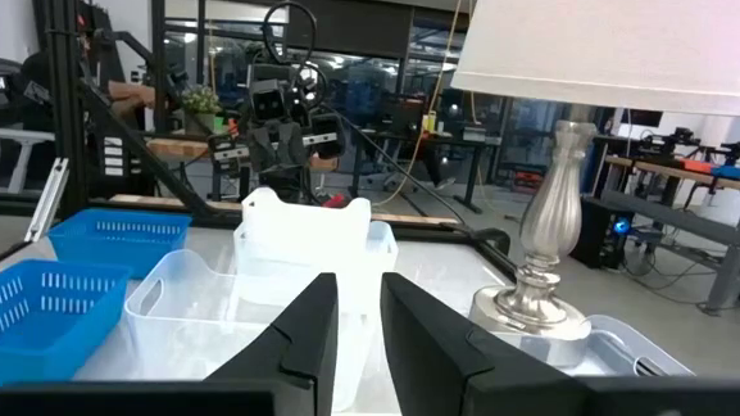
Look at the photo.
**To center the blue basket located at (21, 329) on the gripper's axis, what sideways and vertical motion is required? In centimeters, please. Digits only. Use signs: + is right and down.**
-30.5, 17.6

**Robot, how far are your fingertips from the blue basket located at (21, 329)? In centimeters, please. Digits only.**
42.6

